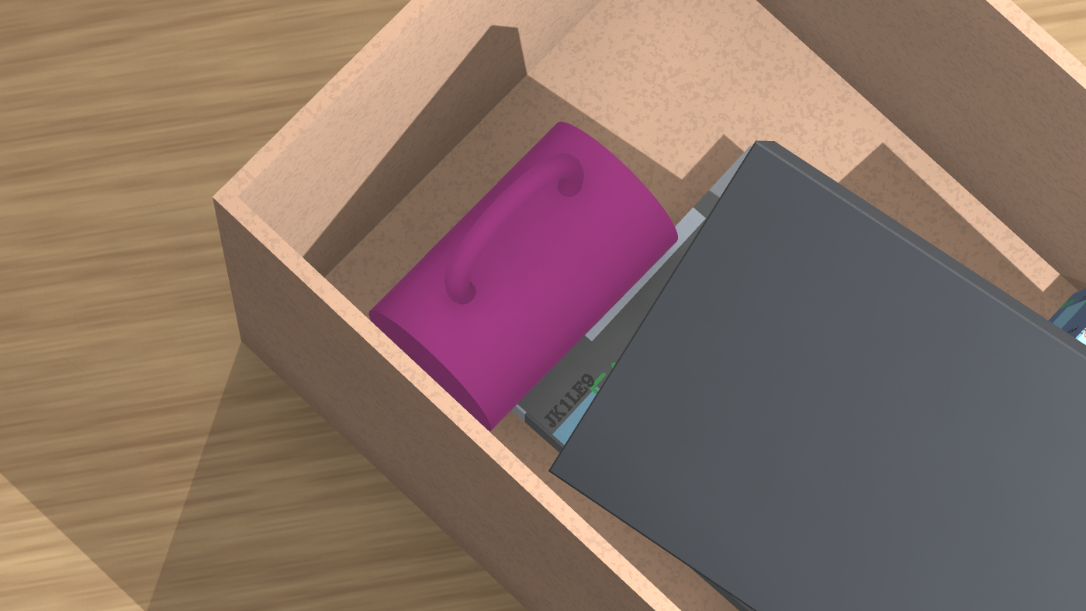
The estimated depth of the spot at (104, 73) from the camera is 6.7 feet.
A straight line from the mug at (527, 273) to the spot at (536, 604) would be 0.4 feet long.
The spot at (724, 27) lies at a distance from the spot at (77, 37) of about 0.9 feet.
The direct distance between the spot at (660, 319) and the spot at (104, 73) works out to 1.1 feet.
